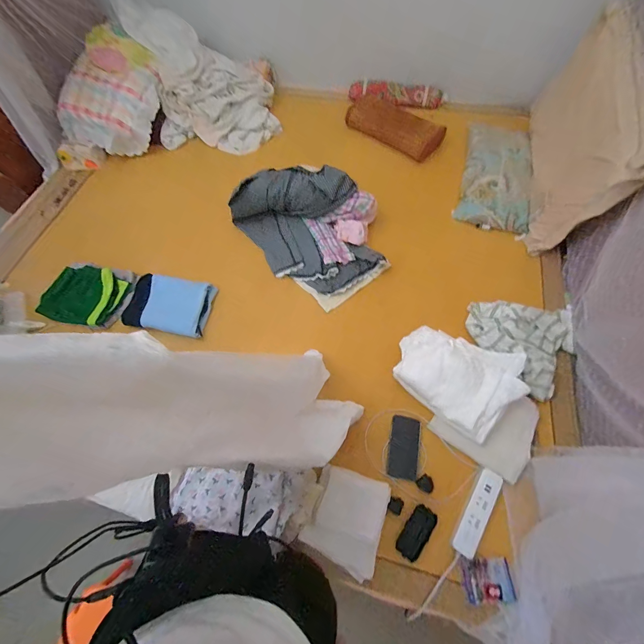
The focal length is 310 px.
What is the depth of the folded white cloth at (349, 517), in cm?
70.1
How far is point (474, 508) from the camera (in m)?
0.68
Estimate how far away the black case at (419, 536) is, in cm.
68.1
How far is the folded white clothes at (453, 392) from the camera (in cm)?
80.5
